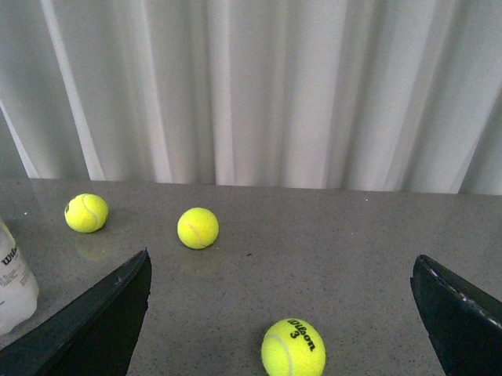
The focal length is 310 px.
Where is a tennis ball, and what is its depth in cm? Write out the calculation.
Location: (293, 352)
Edges: (261, 347), (324, 347)
Size in pixels = 324 - 261 = 63 px
Actual size ~ 6.6 cm
Distance = focal length * actual size / size in pixels = 310 * 6.6 / 63 = 32.5 cm
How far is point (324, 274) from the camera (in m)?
0.477
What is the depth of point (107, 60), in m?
0.597
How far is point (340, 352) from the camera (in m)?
0.367
